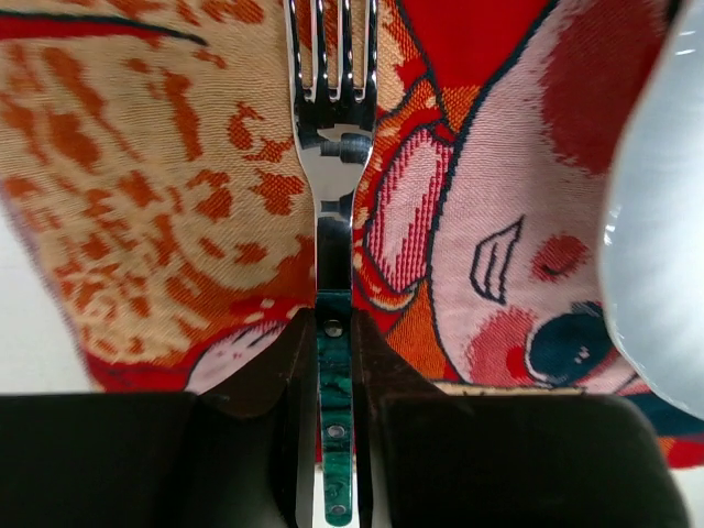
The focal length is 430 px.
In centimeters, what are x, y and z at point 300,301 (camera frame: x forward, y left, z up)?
(15.7, 2.0, -1.2)

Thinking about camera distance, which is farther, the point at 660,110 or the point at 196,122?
the point at 196,122

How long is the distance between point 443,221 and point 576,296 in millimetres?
63

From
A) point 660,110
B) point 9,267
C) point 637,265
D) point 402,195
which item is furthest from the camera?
point 9,267

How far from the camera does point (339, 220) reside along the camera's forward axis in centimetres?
12.8

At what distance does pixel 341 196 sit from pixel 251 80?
4.0 centimetres

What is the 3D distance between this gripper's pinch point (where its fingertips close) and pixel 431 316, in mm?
39

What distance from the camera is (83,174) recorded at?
0.131 m

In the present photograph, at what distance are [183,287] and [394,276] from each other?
75mm

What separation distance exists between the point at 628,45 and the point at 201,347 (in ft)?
0.554

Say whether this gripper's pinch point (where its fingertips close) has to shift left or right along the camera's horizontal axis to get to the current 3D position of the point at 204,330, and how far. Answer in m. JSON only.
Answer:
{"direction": "left", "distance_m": 0.051}

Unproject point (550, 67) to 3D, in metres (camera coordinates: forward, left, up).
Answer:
(0.119, -0.055, 0.056)

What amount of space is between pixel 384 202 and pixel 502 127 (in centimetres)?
4.2

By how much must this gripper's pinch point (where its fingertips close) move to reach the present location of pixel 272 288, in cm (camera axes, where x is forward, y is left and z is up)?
(0.4, 2.4, 1.0)

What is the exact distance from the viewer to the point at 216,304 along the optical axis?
155mm

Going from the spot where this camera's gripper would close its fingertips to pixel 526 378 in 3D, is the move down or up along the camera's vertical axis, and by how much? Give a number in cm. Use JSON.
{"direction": "down", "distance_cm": 3.0}

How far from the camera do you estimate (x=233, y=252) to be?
14.5cm

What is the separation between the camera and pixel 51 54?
11.3 centimetres

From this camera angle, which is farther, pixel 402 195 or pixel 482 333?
pixel 482 333

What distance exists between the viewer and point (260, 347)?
0.168m

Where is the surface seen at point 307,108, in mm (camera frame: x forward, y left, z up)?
(117, 13, 44)

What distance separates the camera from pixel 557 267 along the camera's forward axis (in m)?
0.154

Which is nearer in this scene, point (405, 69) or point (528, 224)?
point (405, 69)

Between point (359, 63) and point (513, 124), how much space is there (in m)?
0.049

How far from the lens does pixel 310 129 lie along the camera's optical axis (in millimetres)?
119

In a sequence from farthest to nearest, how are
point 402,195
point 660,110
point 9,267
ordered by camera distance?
point 9,267 > point 402,195 > point 660,110

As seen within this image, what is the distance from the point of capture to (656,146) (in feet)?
0.319
